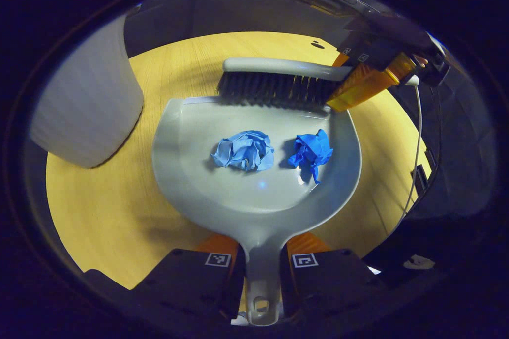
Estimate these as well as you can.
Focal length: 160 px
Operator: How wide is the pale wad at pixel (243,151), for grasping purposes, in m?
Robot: 0.060 m
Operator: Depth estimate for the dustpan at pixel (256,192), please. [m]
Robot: 0.150 m
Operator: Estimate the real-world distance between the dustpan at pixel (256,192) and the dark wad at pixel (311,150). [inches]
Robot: 2.8 in
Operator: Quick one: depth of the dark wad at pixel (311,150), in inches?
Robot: 5.9 in
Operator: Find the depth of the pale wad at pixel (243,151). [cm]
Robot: 15.0 cm
